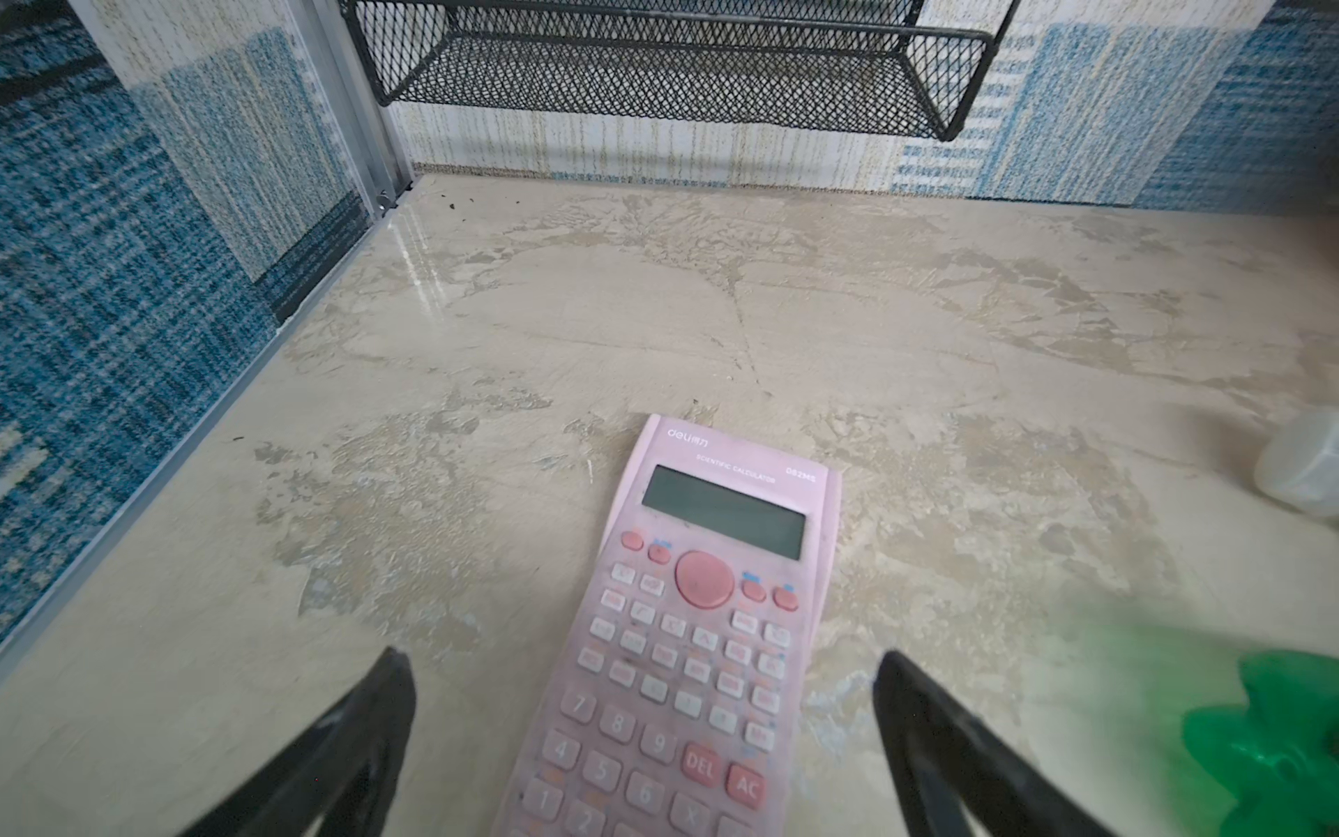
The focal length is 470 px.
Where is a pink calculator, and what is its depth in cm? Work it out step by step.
Location: (696, 616)
Edges: (573, 624), (801, 696)
Size in pixels = √((801 − 573)² + (696 − 624)²) = 239 px
Physical size ≈ 7.5 cm
Depth = focal length × physical size / size in pixels = 470 × 7.5 / 239 = 14.7 cm
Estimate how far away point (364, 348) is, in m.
0.261
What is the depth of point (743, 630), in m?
0.153
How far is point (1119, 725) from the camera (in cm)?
15.0
